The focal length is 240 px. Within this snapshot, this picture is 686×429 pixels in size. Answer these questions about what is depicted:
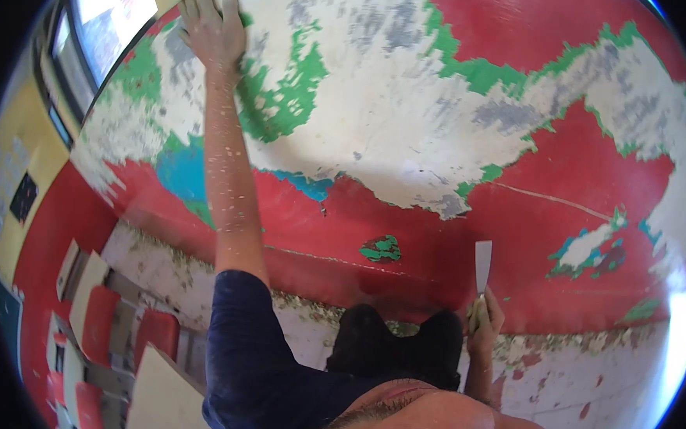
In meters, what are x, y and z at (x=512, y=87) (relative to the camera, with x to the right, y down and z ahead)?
(0.190, -0.146, 0.192)

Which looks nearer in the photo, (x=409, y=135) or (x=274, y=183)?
(x=409, y=135)

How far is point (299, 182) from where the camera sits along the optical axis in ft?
1.520

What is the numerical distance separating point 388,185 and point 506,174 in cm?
19.4

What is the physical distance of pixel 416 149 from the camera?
31.8 cm

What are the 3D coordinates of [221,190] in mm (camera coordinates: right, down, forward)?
(-168, -33, 300)

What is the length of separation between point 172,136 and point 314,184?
1.331 feet

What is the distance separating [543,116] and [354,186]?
0.324m

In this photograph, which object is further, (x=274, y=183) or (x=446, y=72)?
(x=274, y=183)

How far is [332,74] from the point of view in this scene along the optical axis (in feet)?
0.872

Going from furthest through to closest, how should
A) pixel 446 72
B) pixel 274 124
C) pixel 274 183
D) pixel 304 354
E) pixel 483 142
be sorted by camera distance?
pixel 304 354, pixel 274 183, pixel 274 124, pixel 483 142, pixel 446 72

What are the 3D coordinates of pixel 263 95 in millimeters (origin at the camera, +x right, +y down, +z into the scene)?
(-122, -179, 318)

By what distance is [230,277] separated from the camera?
26.5 centimetres

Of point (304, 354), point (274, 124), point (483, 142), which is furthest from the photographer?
point (304, 354)

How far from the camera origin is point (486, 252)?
1.224 feet

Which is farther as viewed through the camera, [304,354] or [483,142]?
[304,354]

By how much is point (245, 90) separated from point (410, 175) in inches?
11.59

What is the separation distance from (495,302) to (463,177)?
0.238 m

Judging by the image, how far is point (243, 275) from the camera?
0.272 metres

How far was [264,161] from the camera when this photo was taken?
44.8 cm

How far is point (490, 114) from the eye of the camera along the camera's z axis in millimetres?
233

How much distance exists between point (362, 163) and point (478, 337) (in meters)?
0.369

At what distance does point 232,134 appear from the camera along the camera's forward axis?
29.1 cm
